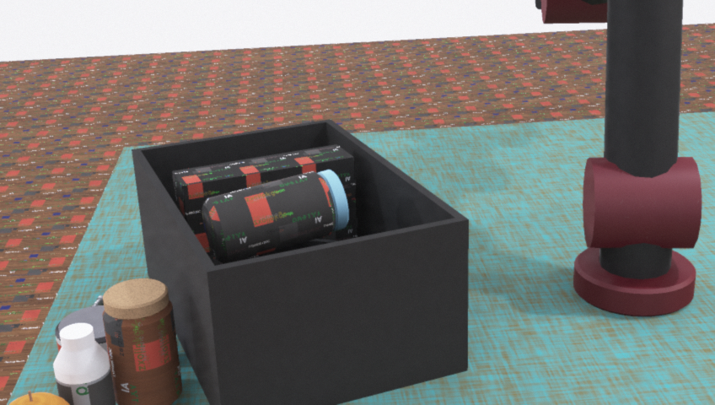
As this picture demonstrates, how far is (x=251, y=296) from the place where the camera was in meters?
0.872

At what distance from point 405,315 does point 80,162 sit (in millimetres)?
2959

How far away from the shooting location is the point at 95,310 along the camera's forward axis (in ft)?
3.536

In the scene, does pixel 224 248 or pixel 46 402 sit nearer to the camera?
pixel 46 402

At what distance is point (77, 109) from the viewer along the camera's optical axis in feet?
14.347

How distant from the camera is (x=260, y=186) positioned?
0.999 metres

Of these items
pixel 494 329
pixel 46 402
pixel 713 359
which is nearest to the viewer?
pixel 46 402

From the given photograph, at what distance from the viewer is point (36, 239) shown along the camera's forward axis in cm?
300.2

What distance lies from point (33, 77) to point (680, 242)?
4448mm

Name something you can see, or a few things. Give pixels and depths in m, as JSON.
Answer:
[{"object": "bottle", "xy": [83, 368], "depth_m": 0.884}]

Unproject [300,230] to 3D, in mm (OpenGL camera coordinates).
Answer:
(-59, -29, -992)

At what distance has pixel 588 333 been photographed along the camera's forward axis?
105.9 cm

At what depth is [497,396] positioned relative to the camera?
95.1 cm

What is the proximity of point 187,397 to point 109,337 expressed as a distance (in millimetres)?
107

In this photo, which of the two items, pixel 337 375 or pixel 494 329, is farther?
pixel 494 329

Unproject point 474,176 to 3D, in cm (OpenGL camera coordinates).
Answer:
(18.5, 4.1, -152.8)

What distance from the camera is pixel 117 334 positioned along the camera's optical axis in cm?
91.0
